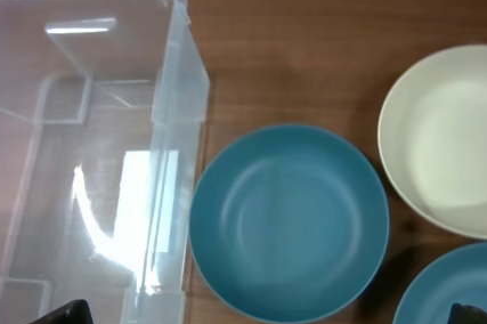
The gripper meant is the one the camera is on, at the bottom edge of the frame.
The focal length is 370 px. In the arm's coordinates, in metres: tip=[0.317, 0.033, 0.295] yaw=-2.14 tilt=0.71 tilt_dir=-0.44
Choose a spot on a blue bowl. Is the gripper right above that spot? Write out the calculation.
Blue bowl: pixel (289, 220)
Where the gripper would land: (313, 294)
Offset right in the image ≈ -0.026 m
Offset up in the image ≈ 0.080 m
Image right, in the arm's axes = (cos(yaw), sin(yaw)) = (cos(-2.14), sin(-2.14)) = (-0.539, -0.842)
Image up, in the arm's axes = (-sin(yaw), cos(yaw)) = (0.842, -0.539)
Move = offset right × image right + offset up × image up = -0.026 × (-0.539, -0.842) + 0.080 × (0.842, -0.539) = (0.081, -0.021) m
Goal = tip + move = (0.317, 0.033) + (0.081, -0.021) = (0.398, 0.012) m
Distance to move = √(0.081² + (-0.021)²) = 0.084 m
Lined up (within 0.02 m)? 0.084 ≥ 0.02, so no
